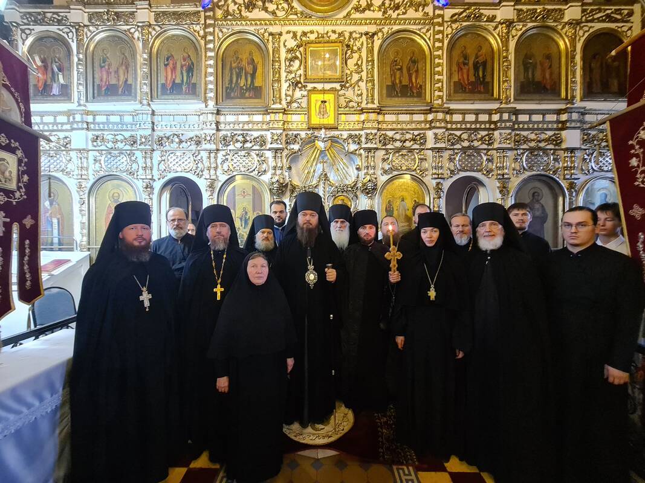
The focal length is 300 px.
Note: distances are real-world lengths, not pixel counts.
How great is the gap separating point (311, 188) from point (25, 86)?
6.57 m

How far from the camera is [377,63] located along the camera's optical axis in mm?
8812

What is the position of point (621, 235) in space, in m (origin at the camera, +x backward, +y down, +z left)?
(-4.02, -0.09, -4.04)

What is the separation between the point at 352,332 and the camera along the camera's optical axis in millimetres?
4027

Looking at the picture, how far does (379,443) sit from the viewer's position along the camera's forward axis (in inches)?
130

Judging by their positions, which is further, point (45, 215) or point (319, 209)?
point (45, 215)

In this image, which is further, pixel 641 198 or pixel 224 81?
pixel 224 81

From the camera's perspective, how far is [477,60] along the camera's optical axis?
888 cm

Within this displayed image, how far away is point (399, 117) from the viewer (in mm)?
8898

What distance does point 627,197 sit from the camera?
9.62 ft

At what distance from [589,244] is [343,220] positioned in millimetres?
2842

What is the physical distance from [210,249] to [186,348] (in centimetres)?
107

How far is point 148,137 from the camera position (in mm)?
8844

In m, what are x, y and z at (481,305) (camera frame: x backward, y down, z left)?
(-2.99, 0.65, -1.60)

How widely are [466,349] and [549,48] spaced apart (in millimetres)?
10559

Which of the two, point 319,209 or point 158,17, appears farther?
point 158,17

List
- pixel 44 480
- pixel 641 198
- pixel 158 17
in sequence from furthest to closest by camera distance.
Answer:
pixel 158 17 → pixel 641 198 → pixel 44 480

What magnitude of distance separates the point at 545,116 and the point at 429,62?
12.6 feet

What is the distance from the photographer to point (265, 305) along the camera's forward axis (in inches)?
107

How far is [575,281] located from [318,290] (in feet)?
8.22

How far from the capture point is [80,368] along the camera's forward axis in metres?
2.41

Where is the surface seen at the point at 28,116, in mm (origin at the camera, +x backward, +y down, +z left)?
(-2818, -1190, 2794)

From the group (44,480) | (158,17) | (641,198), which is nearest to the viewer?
(44,480)
